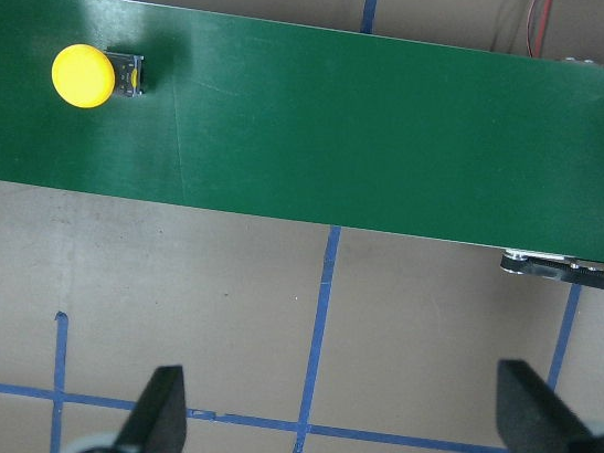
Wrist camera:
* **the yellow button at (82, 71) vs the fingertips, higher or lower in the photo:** higher
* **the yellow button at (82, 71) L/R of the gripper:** left
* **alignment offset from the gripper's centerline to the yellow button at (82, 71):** 16 cm to the left, then 11 cm up
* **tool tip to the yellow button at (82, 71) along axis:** 20 cm
